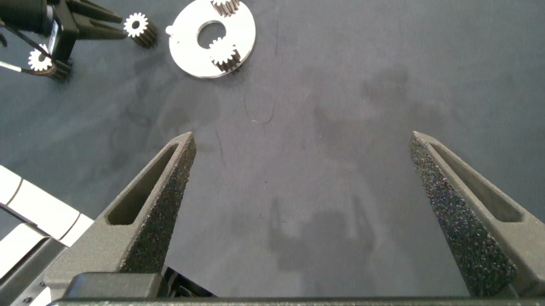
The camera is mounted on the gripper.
closer to camera: pixel column 186, row 235 or the larger gear at column 38, row 59?
=> Pixel column 186, row 235 is closer to the camera.
camera to pixel column 313, row 164 distance pls
Report lengths in centimeters.
=> The depth is 37.0 cm.
How far from the camera would you say pixel column 210, row 26 is (centimeters)?
=> I'd say 42.7 cm.
If I'm looking through this camera, how far away is pixel column 244, row 189 (centimeters)?
=> 37.9 cm from the camera.
Say whether pixel column 312, row 275 sits closer to the lens than pixel column 111, row 151 does.
=> Yes.
What is the distance between the camera and pixel column 350, row 171 (centimeters)?
=> I'd estimate 36.1 cm.
Could you work out the distance between pixel column 350, row 171 and the larger gear at column 38, row 59 (centimeters)?
=> I get 51.3 cm.
